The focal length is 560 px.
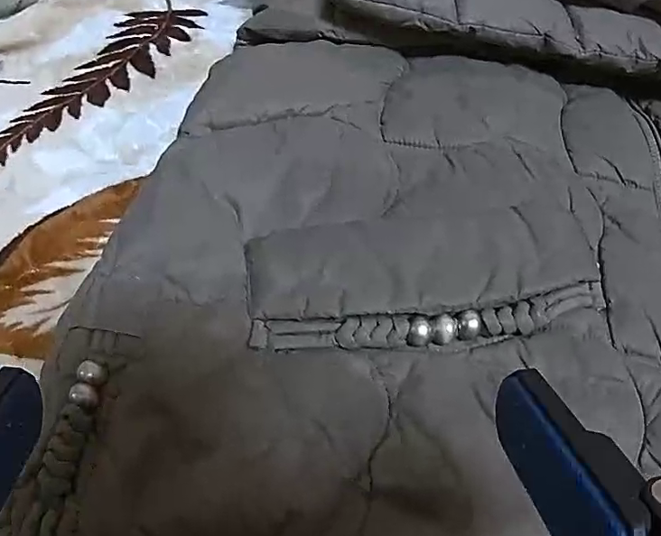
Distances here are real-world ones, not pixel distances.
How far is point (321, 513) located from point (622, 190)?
0.20 metres

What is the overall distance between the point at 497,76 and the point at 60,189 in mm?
246

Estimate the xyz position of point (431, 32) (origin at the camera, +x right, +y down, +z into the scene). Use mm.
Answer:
(57, -126, 279)

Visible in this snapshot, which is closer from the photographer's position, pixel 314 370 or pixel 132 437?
pixel 132 437

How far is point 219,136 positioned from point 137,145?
0.08 m

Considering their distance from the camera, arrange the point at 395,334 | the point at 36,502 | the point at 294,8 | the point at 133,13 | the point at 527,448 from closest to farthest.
the point at 527,448 < the point at 36,502 < the point at 395,334 < the point at 294,8 < the point at 133,13

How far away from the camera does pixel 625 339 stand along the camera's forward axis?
0.625 feet

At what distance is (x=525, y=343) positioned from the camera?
0.19 metres

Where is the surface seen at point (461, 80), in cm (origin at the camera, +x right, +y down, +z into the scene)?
(7.0, -9.6, 27.3)

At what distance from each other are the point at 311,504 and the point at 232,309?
8.1 cm

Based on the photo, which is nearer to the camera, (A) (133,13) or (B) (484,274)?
(B) (484,274)

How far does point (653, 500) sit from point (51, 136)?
334 millimetres

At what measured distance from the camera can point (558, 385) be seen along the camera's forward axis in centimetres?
18.3

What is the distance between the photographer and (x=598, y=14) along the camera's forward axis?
27.4 cm

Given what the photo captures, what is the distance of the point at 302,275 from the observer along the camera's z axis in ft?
0.70

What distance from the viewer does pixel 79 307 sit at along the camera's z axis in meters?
0.20

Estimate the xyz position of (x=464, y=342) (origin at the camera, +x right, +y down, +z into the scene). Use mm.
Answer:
(49, 28, 198)

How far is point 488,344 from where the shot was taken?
0.20m

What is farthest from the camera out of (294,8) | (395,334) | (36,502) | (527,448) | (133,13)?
(133,13)

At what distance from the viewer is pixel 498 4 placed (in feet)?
0.90

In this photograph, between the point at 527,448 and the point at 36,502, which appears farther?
the point at 36,502

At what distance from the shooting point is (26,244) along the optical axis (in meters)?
0.25

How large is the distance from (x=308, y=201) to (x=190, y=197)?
0.05 metres
